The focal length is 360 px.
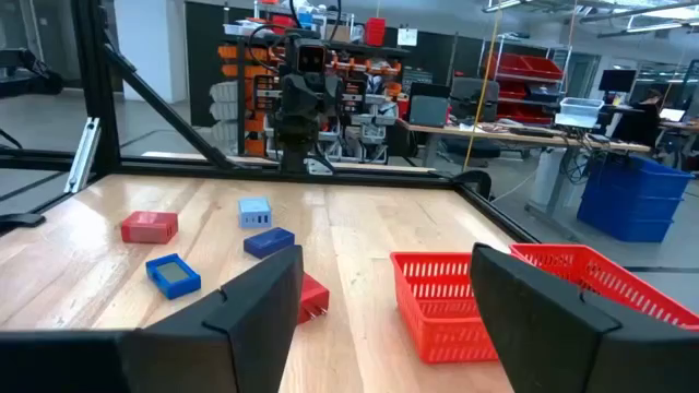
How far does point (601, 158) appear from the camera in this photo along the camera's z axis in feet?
9.404

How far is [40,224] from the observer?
47.5cm

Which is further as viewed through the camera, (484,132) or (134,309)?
(484,132)

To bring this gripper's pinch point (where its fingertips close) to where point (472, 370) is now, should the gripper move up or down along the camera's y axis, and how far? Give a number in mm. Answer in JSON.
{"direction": "down", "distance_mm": 134}

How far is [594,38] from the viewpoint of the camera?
173.64 inches

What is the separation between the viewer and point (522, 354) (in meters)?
0.079

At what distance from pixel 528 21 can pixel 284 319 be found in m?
5.424

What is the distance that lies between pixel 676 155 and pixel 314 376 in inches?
212.99

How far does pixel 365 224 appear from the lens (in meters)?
0.585

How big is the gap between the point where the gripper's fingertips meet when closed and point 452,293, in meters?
0.320

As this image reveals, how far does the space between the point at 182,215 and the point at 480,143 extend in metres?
2.830

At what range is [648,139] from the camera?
3557 mm

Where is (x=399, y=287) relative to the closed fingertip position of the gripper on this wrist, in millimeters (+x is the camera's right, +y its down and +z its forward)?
(39, 73, 253)

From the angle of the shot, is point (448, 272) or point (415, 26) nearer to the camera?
point (448, 272)

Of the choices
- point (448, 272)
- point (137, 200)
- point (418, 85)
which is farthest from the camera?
point (418, 85)

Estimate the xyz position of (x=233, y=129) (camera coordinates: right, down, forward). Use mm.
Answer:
(-913, -531, 2741)

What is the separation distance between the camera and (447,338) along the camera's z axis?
0.970 ft

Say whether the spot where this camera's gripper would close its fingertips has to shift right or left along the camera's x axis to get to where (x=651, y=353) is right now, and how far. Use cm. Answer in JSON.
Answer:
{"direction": "right", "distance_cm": 3.1}

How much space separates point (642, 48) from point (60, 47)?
7.310 m

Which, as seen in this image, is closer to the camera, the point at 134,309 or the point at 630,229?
the point at 134,309

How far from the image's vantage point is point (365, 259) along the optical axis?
476 millimetres

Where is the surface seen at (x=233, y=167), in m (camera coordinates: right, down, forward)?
(-0.242, -0.062, 0.727)

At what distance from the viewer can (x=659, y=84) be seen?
433.6 cm

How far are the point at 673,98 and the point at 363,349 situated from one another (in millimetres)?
5738

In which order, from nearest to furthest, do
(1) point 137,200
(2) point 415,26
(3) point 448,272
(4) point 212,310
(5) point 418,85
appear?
(4) point 212,310, (3) point 448,272, (1) point 137,200, (5) point 418,85, (2) point 415,26

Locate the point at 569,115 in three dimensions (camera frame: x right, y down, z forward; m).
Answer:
(1.587, -0.600, 2.551)

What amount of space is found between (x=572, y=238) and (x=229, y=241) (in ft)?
9.449
